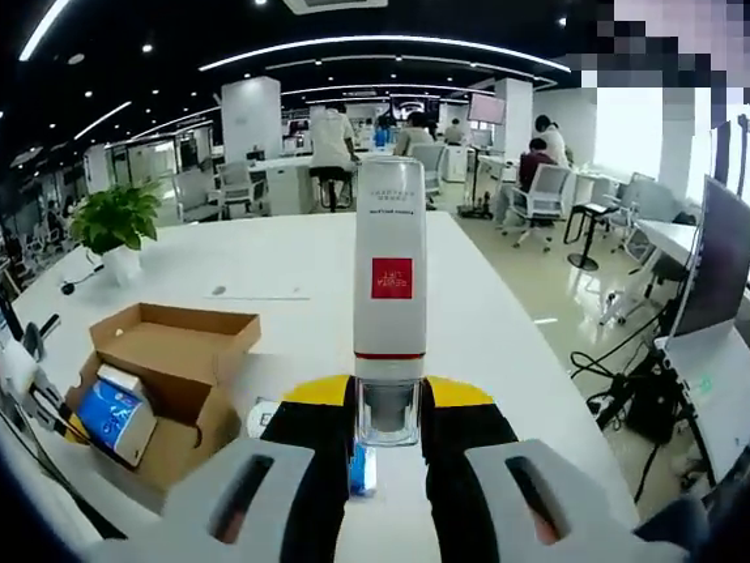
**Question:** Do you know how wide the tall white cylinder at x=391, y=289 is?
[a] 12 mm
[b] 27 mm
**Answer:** [b] 27 mm

